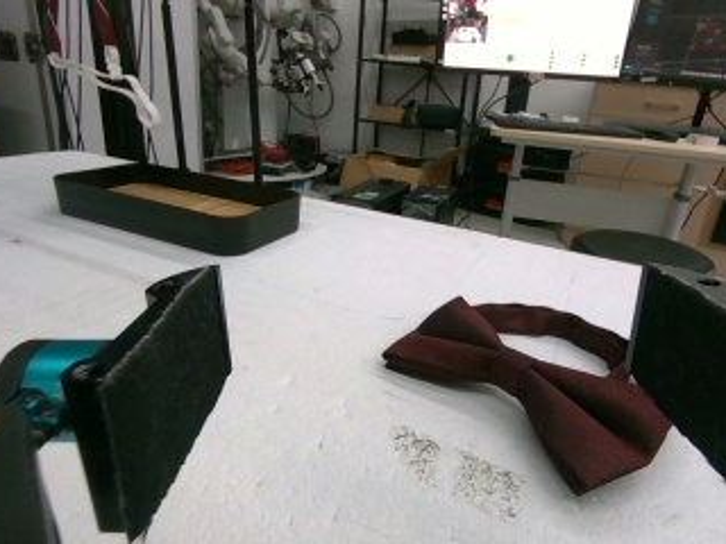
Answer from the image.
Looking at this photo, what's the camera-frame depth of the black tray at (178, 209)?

0.362 m

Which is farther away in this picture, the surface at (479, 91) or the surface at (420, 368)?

the surface at (479, 91)

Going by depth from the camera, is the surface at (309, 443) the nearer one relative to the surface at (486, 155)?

yes

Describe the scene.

A gripper with two dark, flat jaws is over a white tabletop, with a dark red bow tie near the right jaw. A black tray with a tan base sits further back on the table. Behind it is a cluttered room with shelves, a desk and lit screens.

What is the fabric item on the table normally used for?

Wearing around the neck with formal clothes

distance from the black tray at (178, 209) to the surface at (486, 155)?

2.604 m

